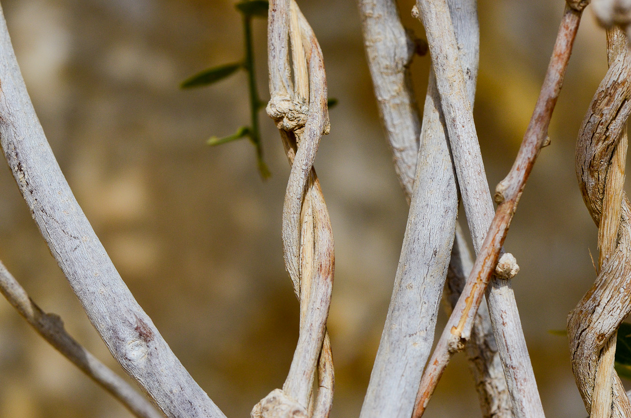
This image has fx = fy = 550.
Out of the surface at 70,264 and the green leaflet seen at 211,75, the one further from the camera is the green leaflet seen at 211,75.
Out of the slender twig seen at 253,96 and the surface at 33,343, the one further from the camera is the surface at 33,343.
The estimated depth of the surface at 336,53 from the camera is 17.0 cm.
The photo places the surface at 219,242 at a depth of 17.8 cm.
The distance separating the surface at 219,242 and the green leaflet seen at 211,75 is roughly 5.7 cm.
